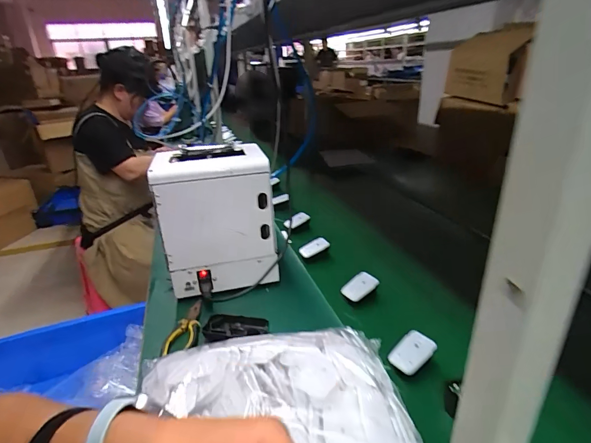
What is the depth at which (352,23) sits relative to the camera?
134.5 centimetres

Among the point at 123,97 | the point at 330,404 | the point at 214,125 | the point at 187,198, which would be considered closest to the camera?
the point at 330,404

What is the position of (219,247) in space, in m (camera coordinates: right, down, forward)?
(-0.152, 0.052, 0.720)

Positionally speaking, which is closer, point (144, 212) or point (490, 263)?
point (490, 263)

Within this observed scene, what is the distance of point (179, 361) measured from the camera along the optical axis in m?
0.507

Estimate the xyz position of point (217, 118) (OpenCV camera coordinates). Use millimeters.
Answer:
(-516, -678, 2387)

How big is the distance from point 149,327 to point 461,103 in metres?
1.693

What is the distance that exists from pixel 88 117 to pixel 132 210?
1.266 ft

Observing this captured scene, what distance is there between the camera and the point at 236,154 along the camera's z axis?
714 millimetres

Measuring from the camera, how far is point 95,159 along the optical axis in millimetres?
1427

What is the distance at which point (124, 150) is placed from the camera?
1.404 meters

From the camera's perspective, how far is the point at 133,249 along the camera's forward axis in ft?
4.800

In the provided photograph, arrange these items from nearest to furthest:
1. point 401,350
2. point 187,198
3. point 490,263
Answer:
point 490,263, point 401,350, point 187,198

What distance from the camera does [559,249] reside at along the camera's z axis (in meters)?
0.208

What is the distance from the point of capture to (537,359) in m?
0.238

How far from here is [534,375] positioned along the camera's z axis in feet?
0.805

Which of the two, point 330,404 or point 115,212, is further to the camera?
point 115,212

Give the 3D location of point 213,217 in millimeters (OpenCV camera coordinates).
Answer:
(-157, -8, 696)

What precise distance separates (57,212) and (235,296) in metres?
1.702

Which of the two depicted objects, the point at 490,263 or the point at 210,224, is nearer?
the point at 490,263

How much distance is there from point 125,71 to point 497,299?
1564mm

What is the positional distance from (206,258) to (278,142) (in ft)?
4.017

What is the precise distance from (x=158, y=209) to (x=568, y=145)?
0.622 meters
